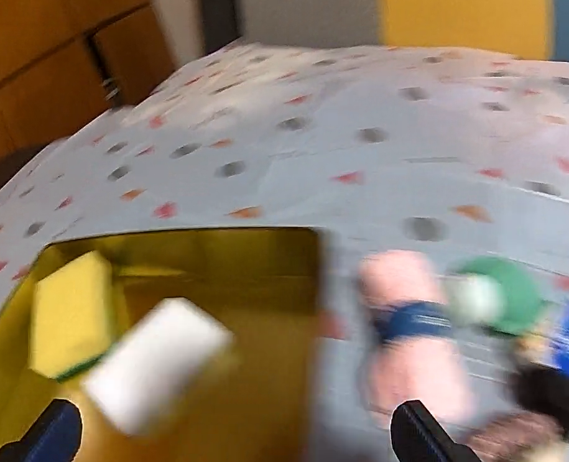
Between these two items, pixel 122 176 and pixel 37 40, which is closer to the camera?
pixel 122 176

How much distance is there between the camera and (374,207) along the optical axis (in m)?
0.35

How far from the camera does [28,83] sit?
86.2cm

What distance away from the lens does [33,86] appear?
2.883 ft

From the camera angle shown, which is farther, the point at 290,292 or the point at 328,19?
the point at 328,19

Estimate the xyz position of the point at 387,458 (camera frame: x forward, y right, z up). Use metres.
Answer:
(0.191, 0.065, -0.130)

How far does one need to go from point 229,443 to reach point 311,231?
150mm

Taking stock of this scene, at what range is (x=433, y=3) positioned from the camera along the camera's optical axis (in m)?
0.69

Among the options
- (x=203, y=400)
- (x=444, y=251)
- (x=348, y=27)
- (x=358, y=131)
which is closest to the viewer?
(x=203, y=400)

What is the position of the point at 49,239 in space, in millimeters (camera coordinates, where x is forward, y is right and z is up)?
(416, -293, -2)

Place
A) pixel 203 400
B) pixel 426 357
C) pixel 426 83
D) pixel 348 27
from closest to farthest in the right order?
1. pixel 426 357
2. pixel 203 400
3. pixel 426 83
4. pixel 348 27

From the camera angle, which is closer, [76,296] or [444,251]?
[76,296]

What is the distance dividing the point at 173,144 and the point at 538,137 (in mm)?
508

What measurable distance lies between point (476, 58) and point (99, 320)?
2.652 feet

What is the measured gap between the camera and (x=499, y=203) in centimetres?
34.0

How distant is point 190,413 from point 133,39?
4.410 feet

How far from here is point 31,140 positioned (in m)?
0.90

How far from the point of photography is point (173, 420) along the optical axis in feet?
0.74

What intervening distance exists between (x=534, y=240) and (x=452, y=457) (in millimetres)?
299

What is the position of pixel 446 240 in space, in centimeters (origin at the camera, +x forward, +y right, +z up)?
(31.0, 14.0, -0.5)

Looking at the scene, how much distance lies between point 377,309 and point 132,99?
1258 mm

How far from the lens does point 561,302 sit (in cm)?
24.9

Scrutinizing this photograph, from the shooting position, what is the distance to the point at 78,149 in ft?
1.99
